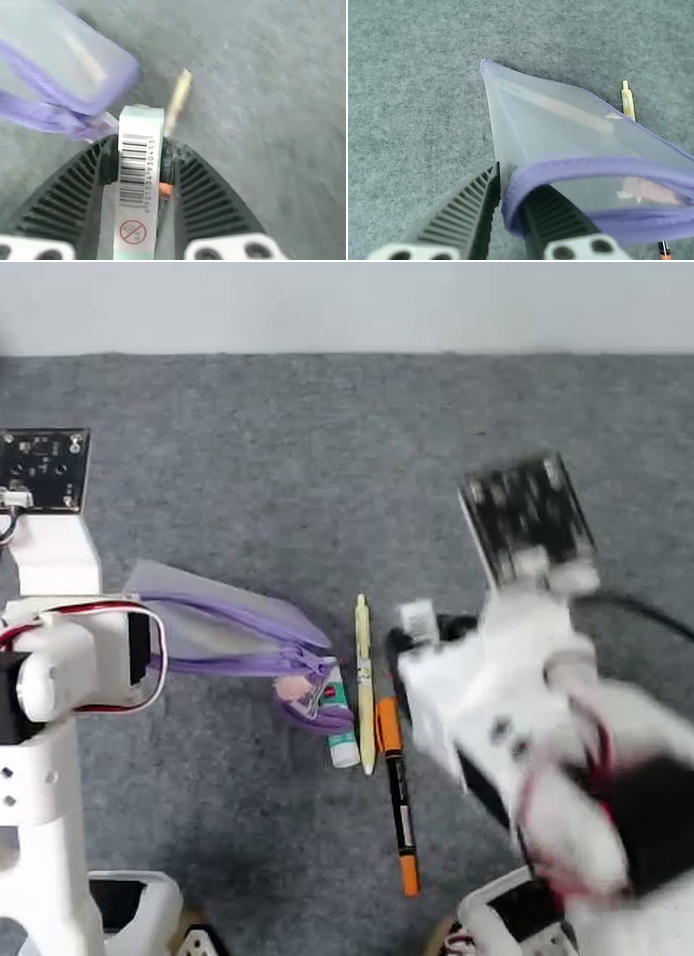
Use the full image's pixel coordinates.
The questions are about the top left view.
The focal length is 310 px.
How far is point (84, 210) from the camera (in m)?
0.089
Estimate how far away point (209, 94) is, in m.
0.350
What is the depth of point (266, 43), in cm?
37.1
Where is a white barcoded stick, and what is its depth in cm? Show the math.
Pixel: (139, 188)
Edge pixels: (116, 182), (158, 184)
Apparent size = √((158 − 116)² + (184 − 182)²) = 42 px
Real size ≈ 1.6 cm
Distance = focal length × real size ÷ apparent size = 310 × 1.6 ÷ 42 = 11.8 cm
